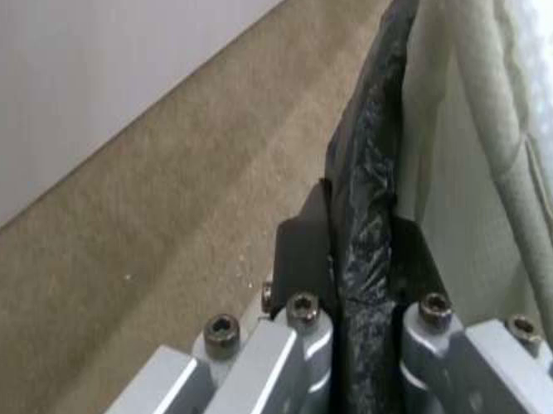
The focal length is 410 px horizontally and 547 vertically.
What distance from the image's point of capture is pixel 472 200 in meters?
0.116

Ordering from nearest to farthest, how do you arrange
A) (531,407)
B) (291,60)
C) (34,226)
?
(531,407), (34,226), (291,60)

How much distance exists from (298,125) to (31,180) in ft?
1.304

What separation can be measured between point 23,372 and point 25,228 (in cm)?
11.6

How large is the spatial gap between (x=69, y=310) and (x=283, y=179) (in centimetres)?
32.0

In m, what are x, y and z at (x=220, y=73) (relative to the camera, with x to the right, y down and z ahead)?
(-0.089, -0.162, 0.665)

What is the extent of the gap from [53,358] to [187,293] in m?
0.142

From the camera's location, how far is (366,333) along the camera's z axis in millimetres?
91

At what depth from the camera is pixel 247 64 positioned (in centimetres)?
70.5

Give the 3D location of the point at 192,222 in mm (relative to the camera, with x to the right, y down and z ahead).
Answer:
(-105, 15, 526)

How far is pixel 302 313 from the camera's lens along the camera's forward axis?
0.089 m

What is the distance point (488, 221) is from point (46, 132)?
436 millimetres

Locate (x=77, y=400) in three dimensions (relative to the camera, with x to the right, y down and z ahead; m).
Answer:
(-0.189, 0.139, 0.398)

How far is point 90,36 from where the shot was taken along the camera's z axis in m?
0.417

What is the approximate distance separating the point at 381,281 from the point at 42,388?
1.309 ft

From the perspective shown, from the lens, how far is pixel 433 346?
8.3 cm

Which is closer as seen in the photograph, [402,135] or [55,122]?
[402,135]

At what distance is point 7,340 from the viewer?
398mm

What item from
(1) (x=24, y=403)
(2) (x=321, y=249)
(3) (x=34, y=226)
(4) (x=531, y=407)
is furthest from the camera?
(3) (x=34, y=226)

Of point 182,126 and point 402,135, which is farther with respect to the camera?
point 182,126

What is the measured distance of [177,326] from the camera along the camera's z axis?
465mm

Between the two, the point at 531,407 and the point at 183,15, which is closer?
the point at 531,407

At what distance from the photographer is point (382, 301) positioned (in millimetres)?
95
